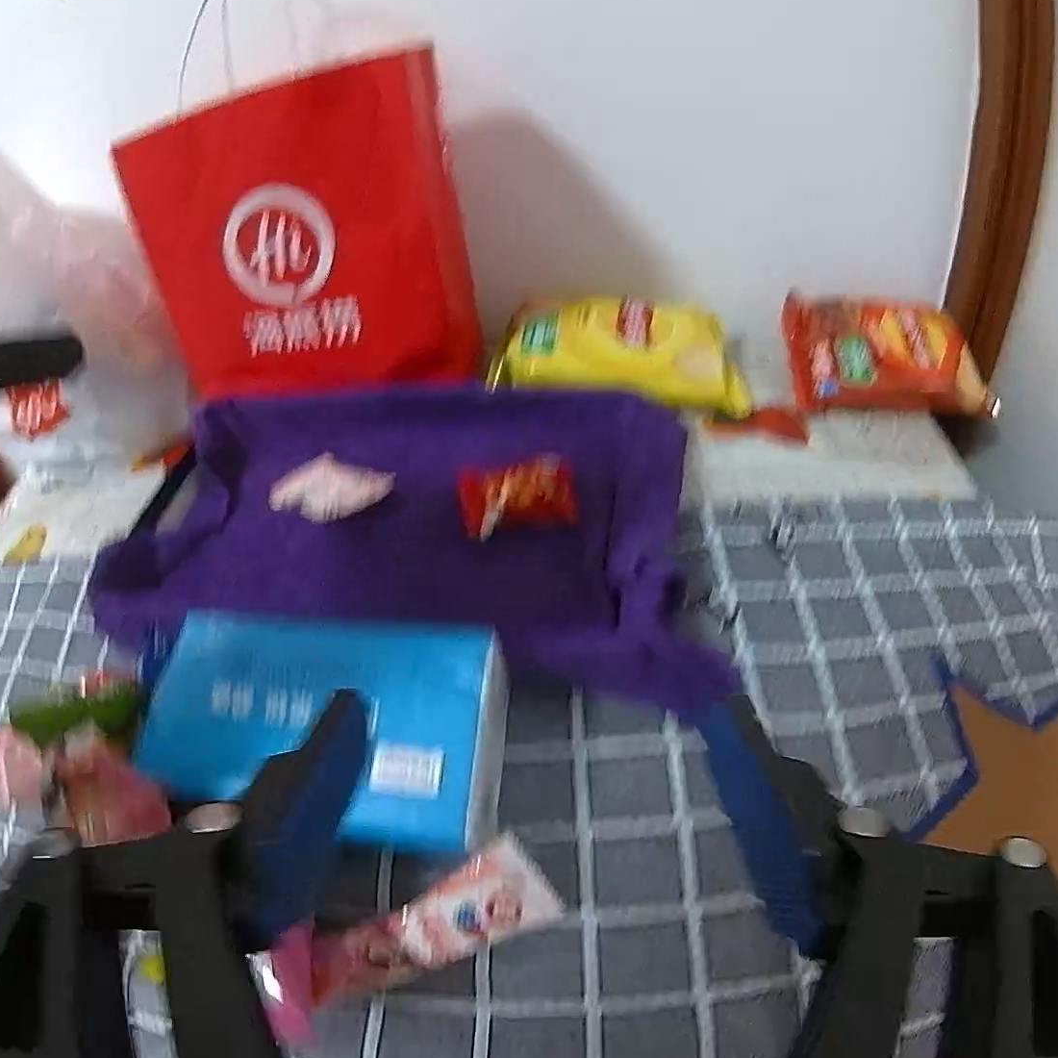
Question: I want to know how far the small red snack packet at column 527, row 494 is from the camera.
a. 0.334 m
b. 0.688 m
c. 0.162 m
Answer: a. 0.334 m

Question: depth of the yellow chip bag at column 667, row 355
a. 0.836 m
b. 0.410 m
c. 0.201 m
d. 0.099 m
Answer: b. 0.410 m

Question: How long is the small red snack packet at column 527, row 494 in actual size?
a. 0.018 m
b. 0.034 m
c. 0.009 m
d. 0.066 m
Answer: d. 0.066 m

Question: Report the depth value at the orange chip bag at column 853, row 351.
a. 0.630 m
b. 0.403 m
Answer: b. 0.403 m

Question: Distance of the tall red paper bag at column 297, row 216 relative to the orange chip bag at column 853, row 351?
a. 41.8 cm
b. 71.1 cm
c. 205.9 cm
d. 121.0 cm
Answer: a. 41.8 cm

